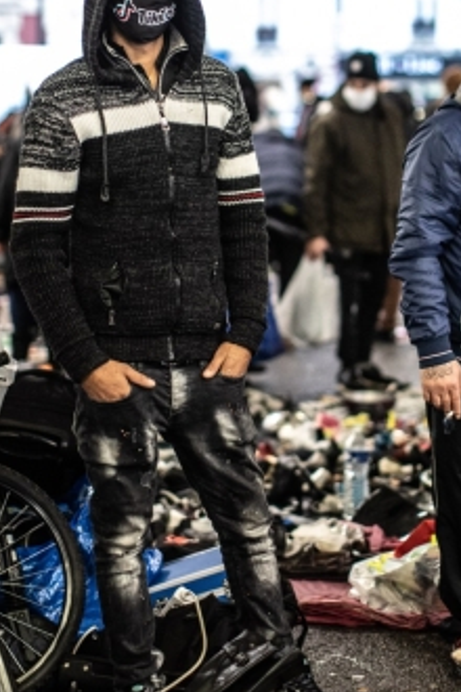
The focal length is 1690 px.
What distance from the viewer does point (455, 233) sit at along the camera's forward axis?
5256mm

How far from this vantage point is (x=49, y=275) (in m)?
4.56

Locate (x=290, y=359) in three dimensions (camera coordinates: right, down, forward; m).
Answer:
(0.43, 0.10, 12.23)

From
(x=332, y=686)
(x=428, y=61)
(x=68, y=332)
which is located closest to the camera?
(x=68, y=332)

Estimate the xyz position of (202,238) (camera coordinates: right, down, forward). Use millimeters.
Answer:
(-78, -299, 4674)

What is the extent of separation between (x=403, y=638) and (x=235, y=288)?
1.67m

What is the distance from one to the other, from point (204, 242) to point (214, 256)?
6 cm

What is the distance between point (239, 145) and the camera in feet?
15.7

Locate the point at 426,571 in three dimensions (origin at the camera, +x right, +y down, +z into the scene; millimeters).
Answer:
(702, 806, 6075)

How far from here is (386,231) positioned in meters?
10.7

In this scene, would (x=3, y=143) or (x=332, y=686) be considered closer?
(x=332, y=686)

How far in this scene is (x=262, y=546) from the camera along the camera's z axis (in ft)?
15.8

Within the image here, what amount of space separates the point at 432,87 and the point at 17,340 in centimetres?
1574

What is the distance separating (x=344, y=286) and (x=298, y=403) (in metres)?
1.07

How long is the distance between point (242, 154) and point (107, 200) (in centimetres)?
45

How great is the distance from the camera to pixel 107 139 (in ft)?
14.9

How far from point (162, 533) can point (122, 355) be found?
8.20 feet

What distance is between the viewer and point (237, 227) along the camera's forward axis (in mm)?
4827

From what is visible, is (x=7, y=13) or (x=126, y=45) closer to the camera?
(x=126, y=45)

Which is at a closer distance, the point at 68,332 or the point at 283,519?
the point at 68,332

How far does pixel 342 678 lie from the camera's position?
545 cm

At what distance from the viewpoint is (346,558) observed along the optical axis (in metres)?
6.69

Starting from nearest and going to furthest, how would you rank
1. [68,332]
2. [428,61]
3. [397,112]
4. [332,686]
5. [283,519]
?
1. [68,332]
2. [332,686]
3. [283,519]
4. [397,112]
5. [428,61]
